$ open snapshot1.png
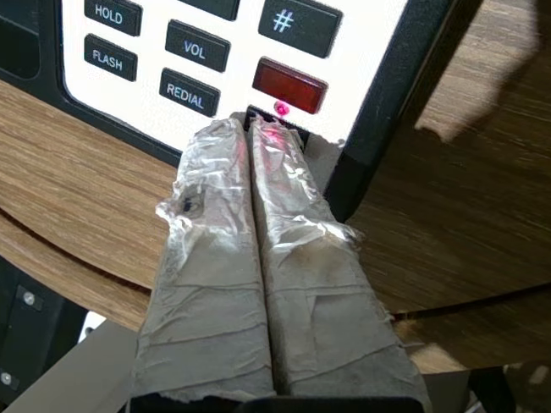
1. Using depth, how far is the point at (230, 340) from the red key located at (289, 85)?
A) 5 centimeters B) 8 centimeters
A
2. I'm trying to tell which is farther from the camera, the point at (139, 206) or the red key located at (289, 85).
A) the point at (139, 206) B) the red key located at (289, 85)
A
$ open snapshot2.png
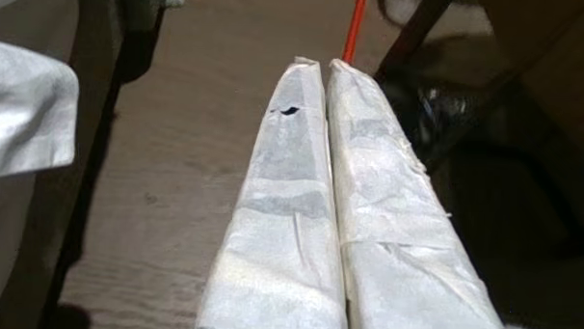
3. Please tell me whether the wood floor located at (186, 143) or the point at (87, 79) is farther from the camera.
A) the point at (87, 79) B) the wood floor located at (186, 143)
B
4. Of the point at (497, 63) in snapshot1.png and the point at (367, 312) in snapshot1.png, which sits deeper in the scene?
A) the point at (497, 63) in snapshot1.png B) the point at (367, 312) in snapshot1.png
A
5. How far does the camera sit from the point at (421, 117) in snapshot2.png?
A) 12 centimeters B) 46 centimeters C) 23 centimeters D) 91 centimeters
D
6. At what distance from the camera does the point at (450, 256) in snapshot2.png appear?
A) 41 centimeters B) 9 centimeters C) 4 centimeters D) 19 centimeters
B
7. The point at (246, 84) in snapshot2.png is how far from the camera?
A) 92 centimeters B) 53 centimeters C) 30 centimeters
A
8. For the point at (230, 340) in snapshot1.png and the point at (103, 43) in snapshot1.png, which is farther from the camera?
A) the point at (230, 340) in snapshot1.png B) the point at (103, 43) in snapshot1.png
B
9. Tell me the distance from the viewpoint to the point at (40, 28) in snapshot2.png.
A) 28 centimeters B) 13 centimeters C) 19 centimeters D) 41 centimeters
D
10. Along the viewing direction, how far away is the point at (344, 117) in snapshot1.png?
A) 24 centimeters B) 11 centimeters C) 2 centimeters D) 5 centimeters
B
